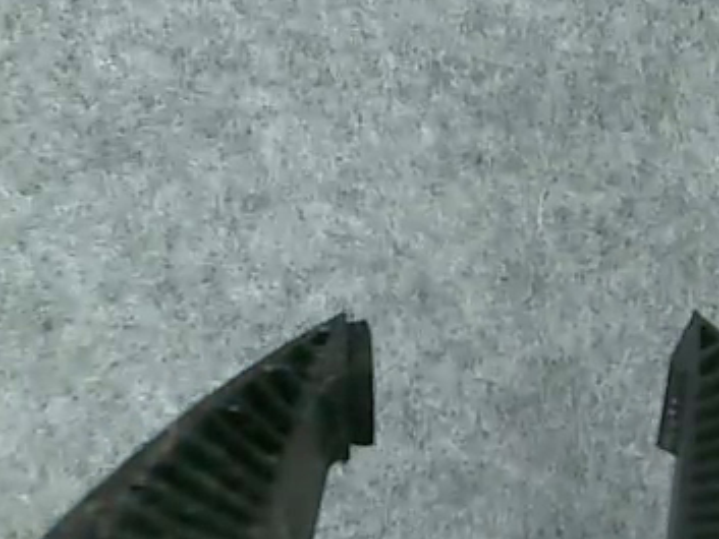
For this image, is the camera closer to the surface at (121, 363) or not, when compared with the surface at (341, 436)?
[A] No
[B] Yes
A

am i right that the surface at (695, 505) is further from camera than the surface at (404, 60)
[A] No
[B] Yes
A

What distance is the surface at (292, 281) from the camera at?
[A] 36.5 centimeters
[B] 18.9 centimeters
B

So how far away from us is the surface at (312, 218) in this picture?
[A] 18.9 centimeters
[B] 62.8 centimeters
[C] 10.4 centimeters
[D] 34.5 centimeters
A

What's the depth to the surface at (182, 481)?
[A] 18.6 centimeters
[B] 10.1 centimeters
B

Give an estimate of the distance between the surface at (341, 436) and the surface at (182, 481).
[A] 1.7 centimeters
[B] 3.1 centimeters
B

